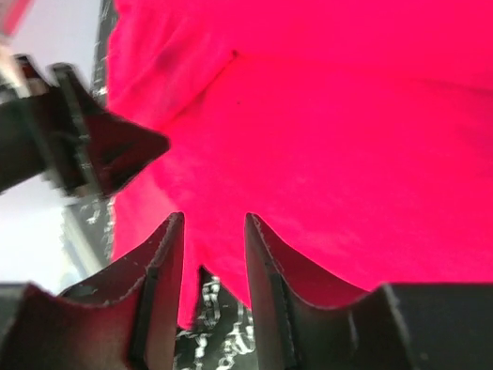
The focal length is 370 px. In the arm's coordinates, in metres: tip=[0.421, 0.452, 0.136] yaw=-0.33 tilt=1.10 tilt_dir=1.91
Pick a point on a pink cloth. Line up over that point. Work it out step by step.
Pink cloth: pixel (337, 112)
Where the gripper would land: (362, 191)
Gap right in the picture ~ -0.017 m
Gap up in the picture ~ 0.048 m
Picture right, in the arm's axes = (cos(yaw), sin(yaw)) = (cos(-0.33), sin(-0.33)) = (0.946, -0.324)
Picture up, in the arm's axes = (-sin(yaw), cos(yaw)) = (0.324, 0.946)
Move = gap right * picture right + gap up * picture up = -0.017 * (0.946, -0.324) + 0.048 * (0.324, 0.946) = (-0.001, 0.051) m
New position = tip + move = (0.421, 0.452) + (-0.001, 0.051) = (0.420, 0.503) m
Length of the move = sqrt((-0.001)**2 + 0.051**2) = 0.051 m
Lined up before moving (within 0.02 m)? 0.051 >= 0.02, so no
